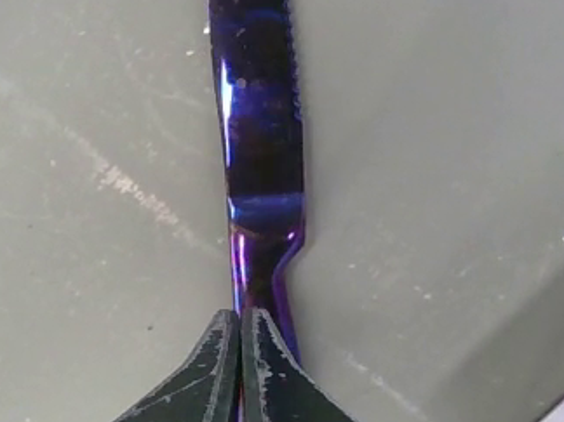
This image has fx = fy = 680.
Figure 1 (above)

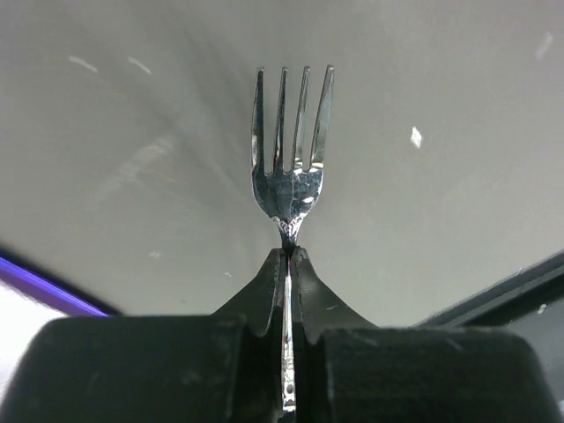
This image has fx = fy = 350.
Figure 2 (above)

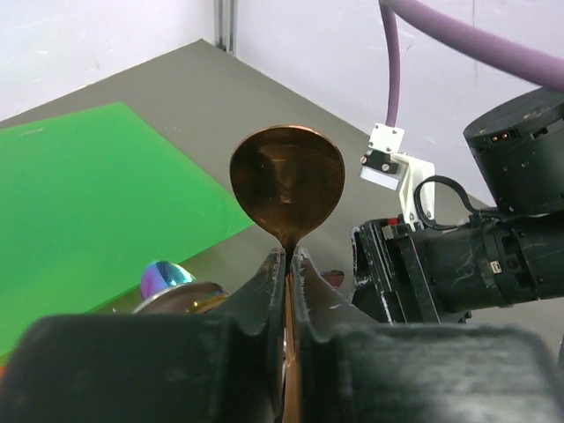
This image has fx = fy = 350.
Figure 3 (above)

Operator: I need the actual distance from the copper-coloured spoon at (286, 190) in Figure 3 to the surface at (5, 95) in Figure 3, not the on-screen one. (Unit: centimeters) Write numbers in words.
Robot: Fifty centimetres.
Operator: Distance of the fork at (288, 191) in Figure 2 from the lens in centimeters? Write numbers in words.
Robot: Thirteen centimetres.
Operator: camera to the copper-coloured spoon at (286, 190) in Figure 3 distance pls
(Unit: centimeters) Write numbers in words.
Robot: Twelve centimetres.
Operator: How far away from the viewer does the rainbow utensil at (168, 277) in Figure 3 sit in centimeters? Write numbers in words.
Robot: Eighteen centimetres.
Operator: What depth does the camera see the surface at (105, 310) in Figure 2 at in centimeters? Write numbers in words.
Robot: Twenty centimetres.
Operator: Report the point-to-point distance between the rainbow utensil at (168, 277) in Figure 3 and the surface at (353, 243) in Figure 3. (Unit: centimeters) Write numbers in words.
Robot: Thirteen centimetres.
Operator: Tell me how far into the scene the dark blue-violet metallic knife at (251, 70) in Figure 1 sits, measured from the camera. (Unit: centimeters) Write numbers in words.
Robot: Sixteen centimetres.
